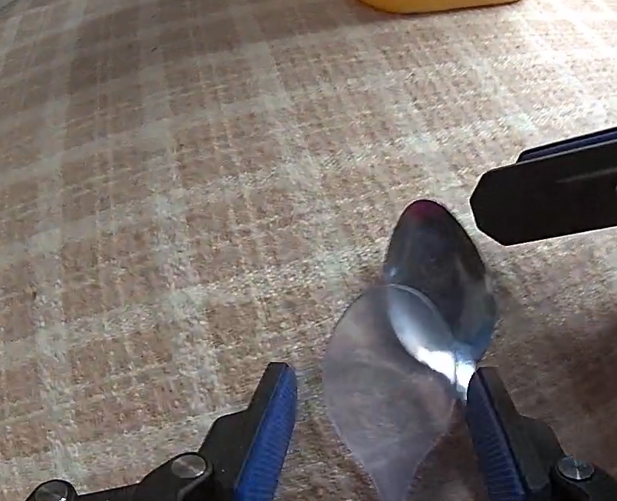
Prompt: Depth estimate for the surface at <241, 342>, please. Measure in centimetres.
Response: Approximately 13.6 centimetres.

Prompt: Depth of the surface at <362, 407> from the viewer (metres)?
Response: Maybe 0.120 metres.

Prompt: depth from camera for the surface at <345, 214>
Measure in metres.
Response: Its depth is about 0.158 metres.

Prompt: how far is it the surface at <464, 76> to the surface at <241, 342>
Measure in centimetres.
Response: The distance is about 15.1 centimetres.

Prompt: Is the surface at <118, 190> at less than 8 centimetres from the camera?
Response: No.

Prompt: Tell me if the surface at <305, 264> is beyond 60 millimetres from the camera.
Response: Yes.

